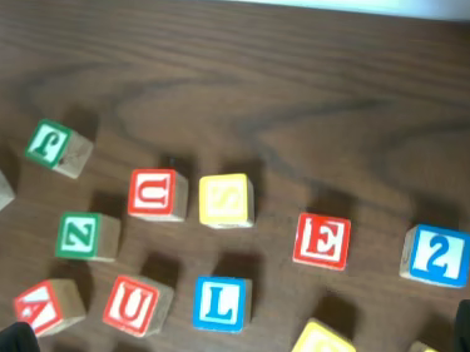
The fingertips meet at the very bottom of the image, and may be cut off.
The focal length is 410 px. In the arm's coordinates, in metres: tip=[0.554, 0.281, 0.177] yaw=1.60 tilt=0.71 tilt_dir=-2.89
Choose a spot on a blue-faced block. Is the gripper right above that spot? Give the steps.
Blue-faced block: pixel (436, 247)
Going straight down, the gripper lands at: (286, 324)
Offset right in the picture ≈ 0.086 m
Offset up in the picture ≈ 0.042 m
Picture right, in the arm's axes = (cos(yaw), sin(yaw)) = (cos(1.60), sin(1.60)) = (-0.029, 1.000)
Picture up, in the arm's axes = (-sin(yaw), cos(yaw)) = (-1.000, -0.029)
Move = offset right · picture right + offset up · picture up = 0.086 · (-0.029, 1.000) + 0.042 · (-1.000, -0.029) = (-0.044, 0.085) m
New position = tip + move = (0.554, 0.281) + (-0.044, 0.085) = (0.510, 0.366) m
Length of the move = √((-0.044)² + 0.085²) = 0.096 m
Lined up (within 0.02 m)? 0.096 ≥ 0.02, so no
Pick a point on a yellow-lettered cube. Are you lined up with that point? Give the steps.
Yellow-lettered cube: pixel (226, 189)
Going straight down, the gripper lands at: (286, 324)
Offset right in the picture ≈ -0.033 m
Offset up in the picture ≈ 0.081 m
Picture right, in the arm's axes = (cos(yaw), sin(yaw)) = (cos(1.60), sin(1.60)) = (-0.029, 1.000)
Picture up, in the arm's axes = (-sin(yaw), cos(yaw)) = (-1.000, -0.029)
Move = offset right · picture right + offset up · picture up = -0.033 · (-0.029, 1.000) + 0.081 · (-1.000, -0.029) = (-0.080, -0.035) m
New position = tip + move = (0.554, 0.281) + (-0.080, -0.035) = (0.474, 0.246) m
Length of the move = √((-0.080)² + (-0.035)²) = 0.087 m
Lined up (within 0.02 m)? 0.087 ≥ 0.02, so no
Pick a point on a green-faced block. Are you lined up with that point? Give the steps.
Green-faced block: pixel (89, 232)
Going straight down, the gripper lands at: (286, 324)
Offset right in the picture ≈ -0.125 m
Offset up in the picture ≈ 0.057 m
Picture right, in the arm's axes = (cos(yaw), sin(yaw)) = (cos(1.60), sin(1.60)) = (-0.029, 1.000)
Picture up, in the arm's axes = (-sin(yaw), cos(yaw)) = (-1.000, -0.029)
Move = offset right · picture right + offset up · picture up = -0.125 · (-0.029, 1.000) + 0.057 · (-1.000, -0.029) = (-0.053, -0.127) m
New position = tip + move = (0.554, 0.281) + (-0.053, -0.127) = (0.501, 0.154) m
Length of the move = √((-0.053)² + (-0.127)²) = 0.138 m
Lined up (within 0.02 m)? 0.138 ≥ 0.02, so no
